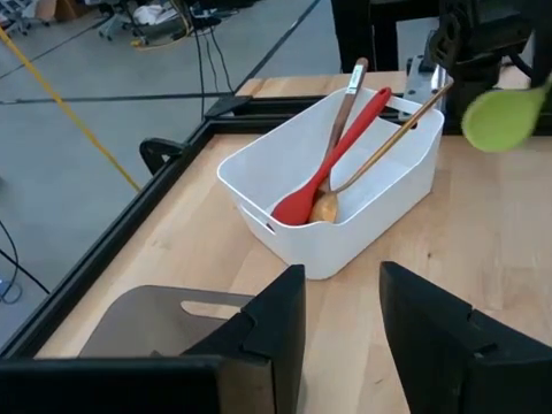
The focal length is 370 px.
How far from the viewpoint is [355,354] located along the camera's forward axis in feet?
0.913

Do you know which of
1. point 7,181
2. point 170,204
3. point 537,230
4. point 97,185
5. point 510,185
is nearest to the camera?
point 537,230

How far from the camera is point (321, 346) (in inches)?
11.44

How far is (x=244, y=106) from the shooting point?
58.5 centimetres

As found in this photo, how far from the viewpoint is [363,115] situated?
367mm

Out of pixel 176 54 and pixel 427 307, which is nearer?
pixel 427 307

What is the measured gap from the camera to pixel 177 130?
2.543 meters

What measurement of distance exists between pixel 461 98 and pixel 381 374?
1.047ft

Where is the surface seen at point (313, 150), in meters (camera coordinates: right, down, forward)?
(0.043, -0.064, 0.421)

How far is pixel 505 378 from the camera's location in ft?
0.153

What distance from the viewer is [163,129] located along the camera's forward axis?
2.609m

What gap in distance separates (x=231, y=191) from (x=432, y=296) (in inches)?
10.69

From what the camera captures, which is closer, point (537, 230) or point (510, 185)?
point (537, 230)

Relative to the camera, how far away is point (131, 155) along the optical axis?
244.7 centimetres

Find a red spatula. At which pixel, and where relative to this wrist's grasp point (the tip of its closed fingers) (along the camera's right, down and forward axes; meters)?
(329,161), offset (0.035, -0.065, 0.259)

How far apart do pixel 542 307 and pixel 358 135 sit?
0.700ft

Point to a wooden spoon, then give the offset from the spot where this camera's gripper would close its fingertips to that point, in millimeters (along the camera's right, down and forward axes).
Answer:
[381, 150], offset (80, -73, 234)

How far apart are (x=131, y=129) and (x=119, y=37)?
2.636 meters

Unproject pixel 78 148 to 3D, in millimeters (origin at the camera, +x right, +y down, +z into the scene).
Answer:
(-1381, -408, 2725)
